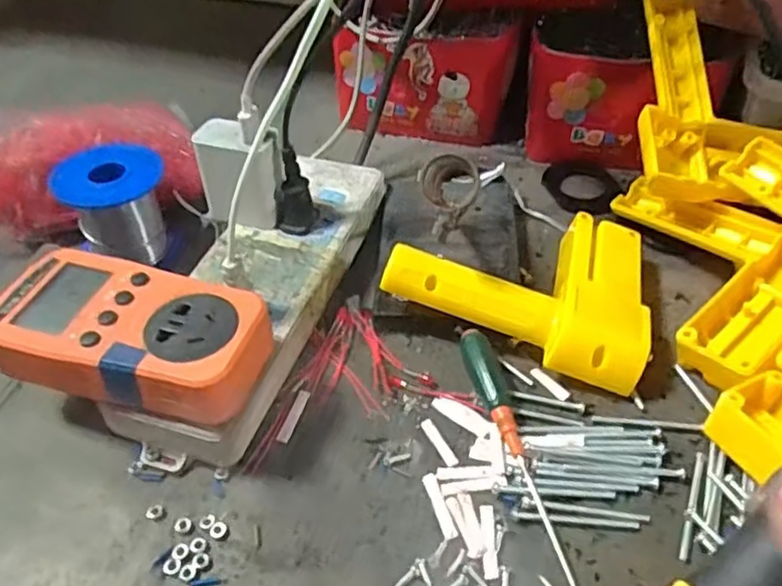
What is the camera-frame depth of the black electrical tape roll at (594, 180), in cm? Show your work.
Edges: (541, 182), (622, 190)
True size parallel to the image plane ≈ 6.0 cm
Size in the image = √((622 − 541)² + (190 − 182)²) = 81 px
Focal length ≈ 660 px
Distance = focal length × true size ÷ size in the image = 660 × 6.0 ÷ 81 = 48.9 cm
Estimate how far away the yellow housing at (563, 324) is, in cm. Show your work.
Edges: (392, 248), (652, 344)
True size parallel to the image plane ≈ 16.2 cm
Size in the image = √((652 − 392)² + (344 − 248)²) = 277 px
Distance = focal length × true size ÷ size in the image = 660 × 16.2 ÷ 277 = 38.6 cm
